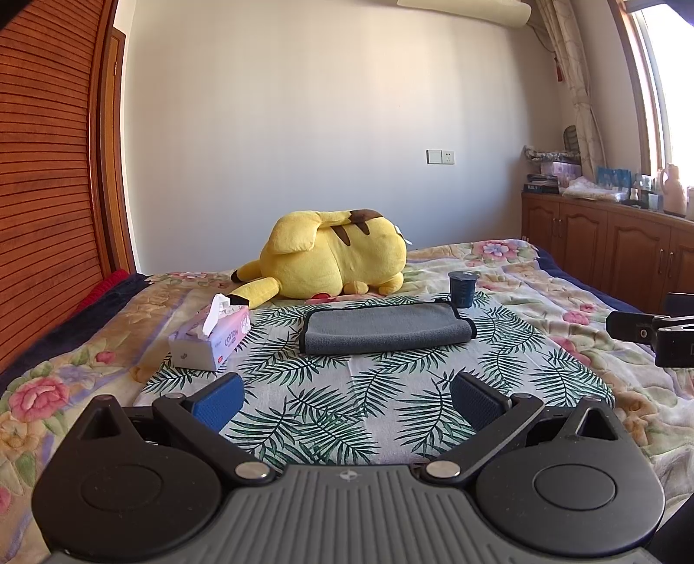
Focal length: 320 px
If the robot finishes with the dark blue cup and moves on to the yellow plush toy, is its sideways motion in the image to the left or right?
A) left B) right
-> A)
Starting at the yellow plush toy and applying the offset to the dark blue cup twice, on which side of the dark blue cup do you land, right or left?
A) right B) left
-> A)
